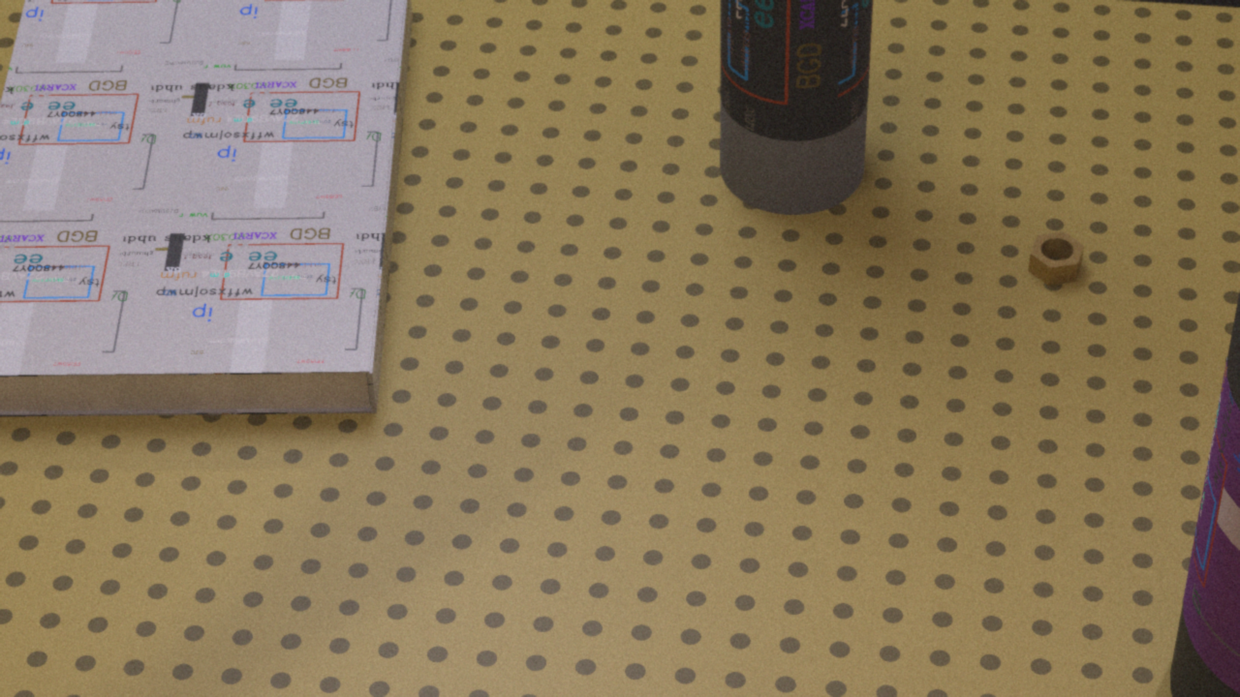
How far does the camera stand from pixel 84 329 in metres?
1.114

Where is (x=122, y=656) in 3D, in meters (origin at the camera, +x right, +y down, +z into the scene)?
(-0.177, 0.109, 1.030)

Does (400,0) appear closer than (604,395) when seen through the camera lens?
No

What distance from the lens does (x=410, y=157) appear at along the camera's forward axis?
121.6cm

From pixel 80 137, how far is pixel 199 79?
5.8 centimetres

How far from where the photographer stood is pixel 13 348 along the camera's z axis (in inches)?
43.63

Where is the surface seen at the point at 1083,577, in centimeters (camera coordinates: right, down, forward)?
(16.7, 8.3, 104.7)

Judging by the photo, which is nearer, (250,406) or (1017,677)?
(1017,677)

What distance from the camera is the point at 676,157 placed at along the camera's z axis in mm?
1212

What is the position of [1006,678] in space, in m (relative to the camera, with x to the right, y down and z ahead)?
(0.135, 0.115, 1.015)

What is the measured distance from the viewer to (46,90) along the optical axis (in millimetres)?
1215

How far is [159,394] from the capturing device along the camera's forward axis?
110.8 cm

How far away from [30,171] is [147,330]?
11.0 centimetres

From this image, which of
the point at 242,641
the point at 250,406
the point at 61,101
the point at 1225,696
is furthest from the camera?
the point at 61,101

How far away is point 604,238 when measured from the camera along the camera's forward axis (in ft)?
3.865

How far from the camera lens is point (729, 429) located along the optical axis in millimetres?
1102

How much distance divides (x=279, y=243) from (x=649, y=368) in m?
0.155

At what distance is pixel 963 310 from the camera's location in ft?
3.755

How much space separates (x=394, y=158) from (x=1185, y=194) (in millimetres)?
325

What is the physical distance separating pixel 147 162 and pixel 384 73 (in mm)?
108

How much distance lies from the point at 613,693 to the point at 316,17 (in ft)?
1.224

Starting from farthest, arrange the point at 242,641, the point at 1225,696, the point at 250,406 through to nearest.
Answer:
the point at 250,406 > the point at 242,641 > the point at 1225,696
